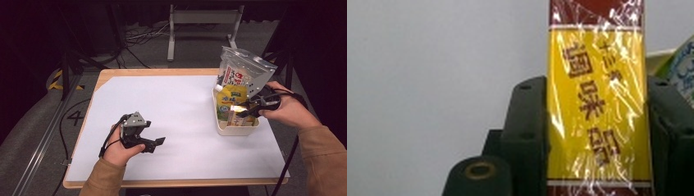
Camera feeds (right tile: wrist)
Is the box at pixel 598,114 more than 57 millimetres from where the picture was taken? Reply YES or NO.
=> YES
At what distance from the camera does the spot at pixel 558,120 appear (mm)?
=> Close to 92 millimetres.
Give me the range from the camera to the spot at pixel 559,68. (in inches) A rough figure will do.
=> About 4 inches.
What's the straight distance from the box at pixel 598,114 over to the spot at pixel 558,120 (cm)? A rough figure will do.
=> Approximately 1 centimetre.
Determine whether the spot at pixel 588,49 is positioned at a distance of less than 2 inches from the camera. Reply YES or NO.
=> NO
